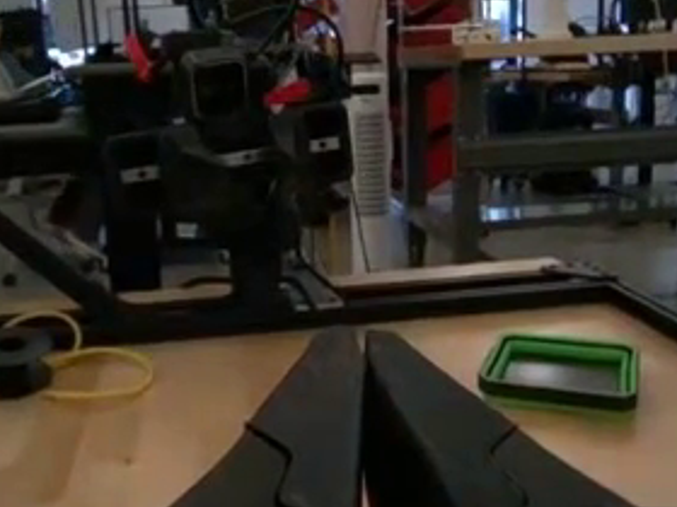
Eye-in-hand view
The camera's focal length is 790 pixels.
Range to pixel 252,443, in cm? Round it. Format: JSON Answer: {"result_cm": 7}
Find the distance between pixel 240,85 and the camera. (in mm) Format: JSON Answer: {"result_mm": 597}
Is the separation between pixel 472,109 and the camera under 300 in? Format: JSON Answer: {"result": true}
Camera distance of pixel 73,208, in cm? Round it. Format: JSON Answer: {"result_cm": 114}
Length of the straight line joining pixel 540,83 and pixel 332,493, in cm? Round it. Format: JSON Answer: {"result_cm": 309}
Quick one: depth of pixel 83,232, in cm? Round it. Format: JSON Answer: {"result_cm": 114}
